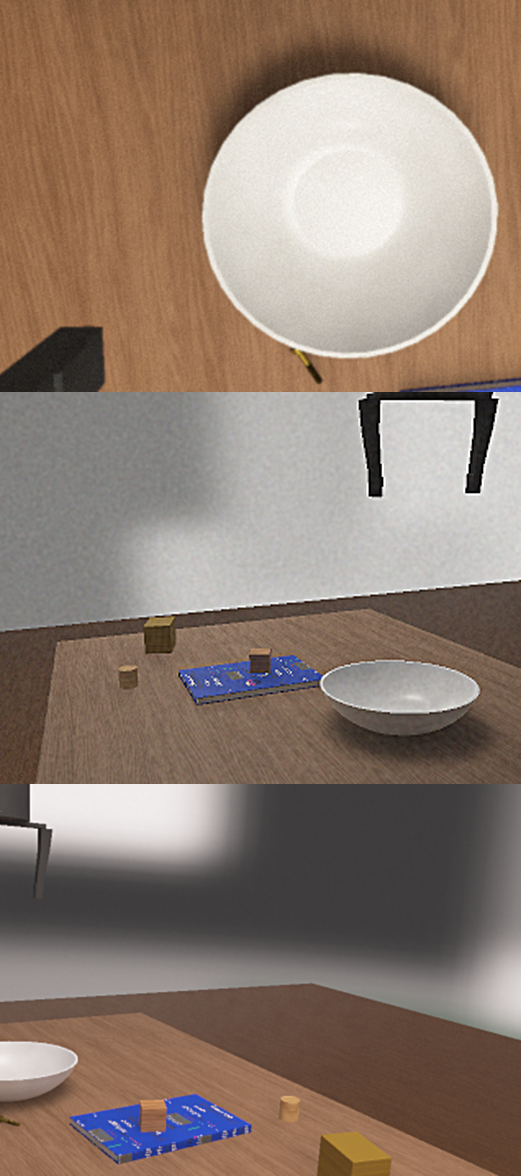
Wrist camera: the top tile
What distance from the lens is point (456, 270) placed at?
35.5cm

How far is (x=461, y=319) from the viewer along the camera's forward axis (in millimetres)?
395

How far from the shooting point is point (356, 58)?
0.359 metres

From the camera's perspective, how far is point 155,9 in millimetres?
366

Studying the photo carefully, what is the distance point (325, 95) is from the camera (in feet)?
1.114

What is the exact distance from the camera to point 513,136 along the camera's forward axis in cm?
35.9

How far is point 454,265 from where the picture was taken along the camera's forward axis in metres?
0.356

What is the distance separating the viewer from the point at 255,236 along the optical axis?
38.0cm

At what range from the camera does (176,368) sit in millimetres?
427
